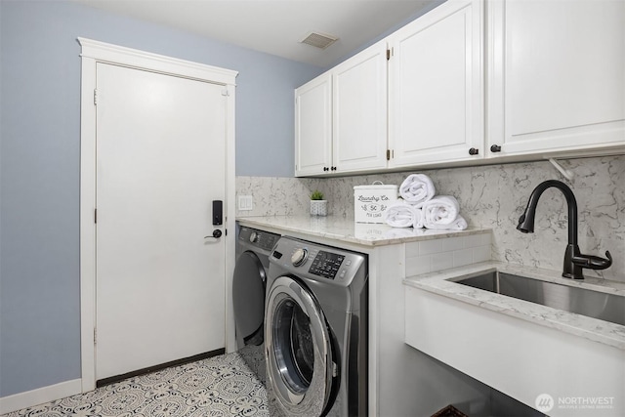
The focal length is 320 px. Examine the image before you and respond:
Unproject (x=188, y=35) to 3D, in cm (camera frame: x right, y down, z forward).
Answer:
(-91, -128, 237)

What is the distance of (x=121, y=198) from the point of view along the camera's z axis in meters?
2.12

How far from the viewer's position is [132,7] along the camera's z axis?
6.72 ft

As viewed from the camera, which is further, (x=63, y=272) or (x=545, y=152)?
(x=63, y=272)

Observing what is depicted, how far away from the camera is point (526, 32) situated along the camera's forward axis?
1.23m

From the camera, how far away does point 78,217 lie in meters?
2.01

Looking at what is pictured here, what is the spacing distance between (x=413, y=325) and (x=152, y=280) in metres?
1.78

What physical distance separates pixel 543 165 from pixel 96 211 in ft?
8.35

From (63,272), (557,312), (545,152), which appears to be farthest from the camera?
(63,272)

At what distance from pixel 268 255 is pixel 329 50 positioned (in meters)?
1.79

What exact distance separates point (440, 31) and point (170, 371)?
2654 millimetres

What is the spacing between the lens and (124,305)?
2146mm

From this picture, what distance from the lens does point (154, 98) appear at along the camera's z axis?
2.23 m

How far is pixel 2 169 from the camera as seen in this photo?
71.1 inches

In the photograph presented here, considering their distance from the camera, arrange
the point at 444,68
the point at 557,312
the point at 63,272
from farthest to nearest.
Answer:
the point at 63,272
the point at 444,68
the point at 557,312

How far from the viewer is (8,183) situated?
1.82 metres

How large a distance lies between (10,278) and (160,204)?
0.90 meters

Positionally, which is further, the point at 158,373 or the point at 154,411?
the point at 158,373

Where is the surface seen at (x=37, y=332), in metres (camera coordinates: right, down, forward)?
(-1.65, 0.74, 1.92)

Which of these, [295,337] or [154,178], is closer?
[295,337]

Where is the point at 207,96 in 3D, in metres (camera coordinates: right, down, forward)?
(-0.80, -0.85, 2.42)

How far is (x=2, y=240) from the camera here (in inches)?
71.5

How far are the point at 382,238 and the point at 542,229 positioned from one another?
85 cm
